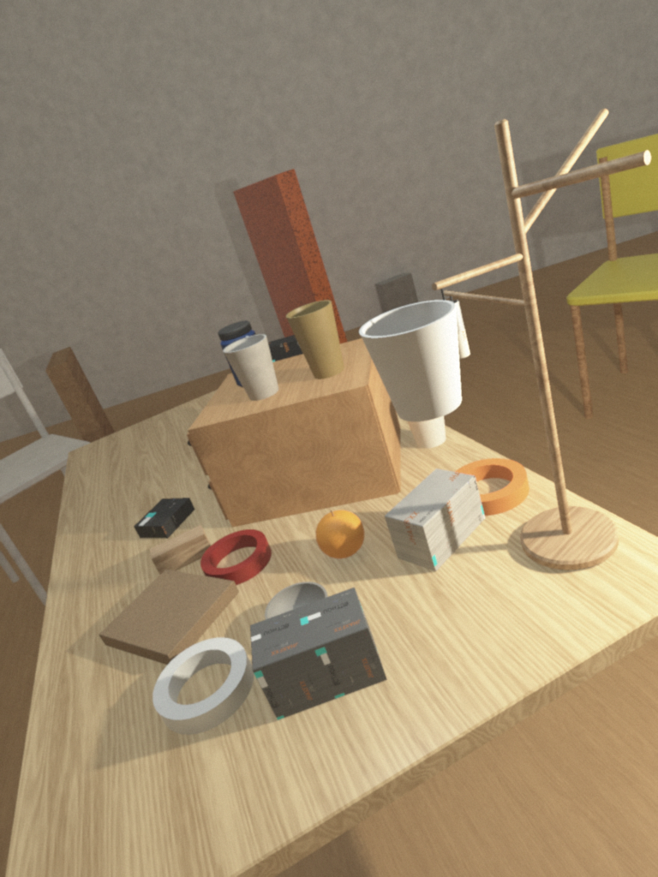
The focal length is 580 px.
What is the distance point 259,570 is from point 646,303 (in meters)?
2.82

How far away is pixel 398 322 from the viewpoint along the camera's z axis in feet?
1.74

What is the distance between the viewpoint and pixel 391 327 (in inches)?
20.80

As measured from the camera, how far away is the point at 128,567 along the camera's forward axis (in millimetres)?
967

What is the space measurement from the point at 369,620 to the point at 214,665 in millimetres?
196

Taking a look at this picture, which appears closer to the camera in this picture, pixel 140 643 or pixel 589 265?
pixel 140 643

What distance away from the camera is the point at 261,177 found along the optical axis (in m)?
3.75

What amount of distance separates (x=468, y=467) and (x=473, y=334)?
2.58 metres

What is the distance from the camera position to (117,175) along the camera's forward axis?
3.71 m

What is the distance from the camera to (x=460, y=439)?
3.298 ft

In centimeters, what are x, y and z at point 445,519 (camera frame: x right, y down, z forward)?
(14.7, 10.2, 72.7)

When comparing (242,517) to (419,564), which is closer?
(419,564)

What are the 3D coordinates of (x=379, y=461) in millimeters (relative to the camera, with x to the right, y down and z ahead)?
(77, 35, 890)

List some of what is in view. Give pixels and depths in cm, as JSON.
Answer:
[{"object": "block", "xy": [180, 550], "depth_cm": 90.5}]

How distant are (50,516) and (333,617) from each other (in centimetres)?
263.0

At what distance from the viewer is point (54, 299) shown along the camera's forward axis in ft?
13.13

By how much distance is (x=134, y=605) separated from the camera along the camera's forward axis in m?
0.83

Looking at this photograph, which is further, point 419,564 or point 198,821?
point 419,564
